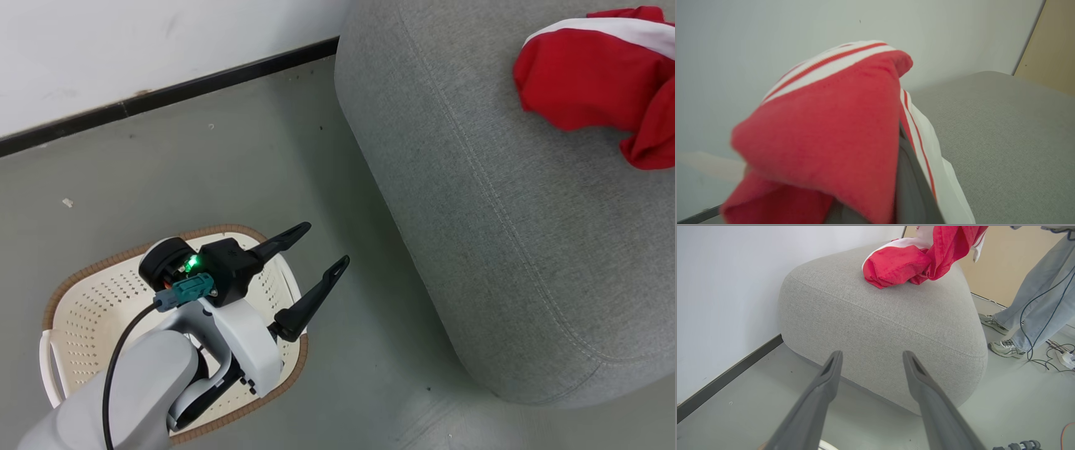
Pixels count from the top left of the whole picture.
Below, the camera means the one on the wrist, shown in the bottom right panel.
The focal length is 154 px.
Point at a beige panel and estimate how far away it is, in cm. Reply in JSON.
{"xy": [1003, 262], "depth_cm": 128.8}
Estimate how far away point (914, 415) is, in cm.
49.8
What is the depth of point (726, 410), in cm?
37.4
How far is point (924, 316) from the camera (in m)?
0.312
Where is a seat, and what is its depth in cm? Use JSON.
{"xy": [878, 318], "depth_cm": 30.5}
